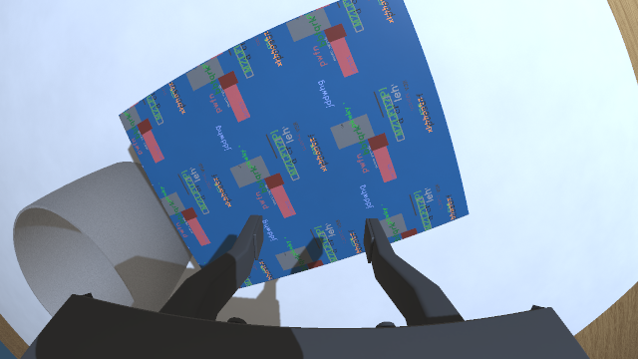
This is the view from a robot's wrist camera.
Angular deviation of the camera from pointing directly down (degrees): 20
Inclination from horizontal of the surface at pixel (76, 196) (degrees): 89
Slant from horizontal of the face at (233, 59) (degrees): 0
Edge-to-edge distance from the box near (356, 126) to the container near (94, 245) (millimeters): 12
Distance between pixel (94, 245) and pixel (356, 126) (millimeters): 276
